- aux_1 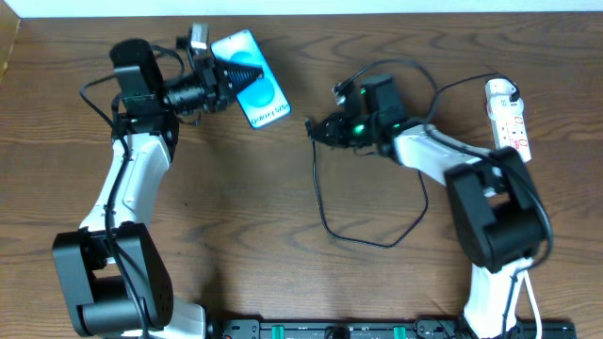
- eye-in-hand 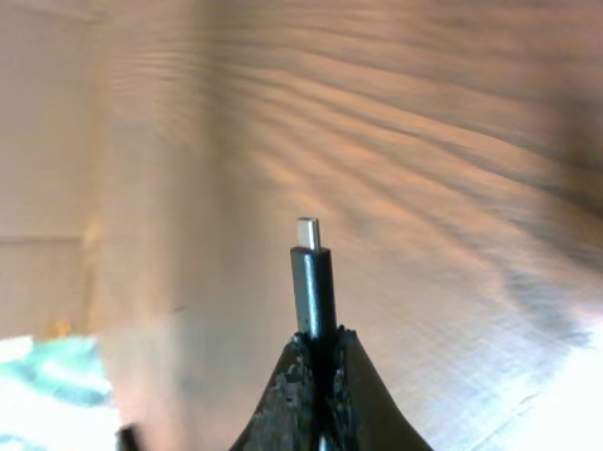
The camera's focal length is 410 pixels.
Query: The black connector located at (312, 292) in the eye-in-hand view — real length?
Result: 1.1 inches.
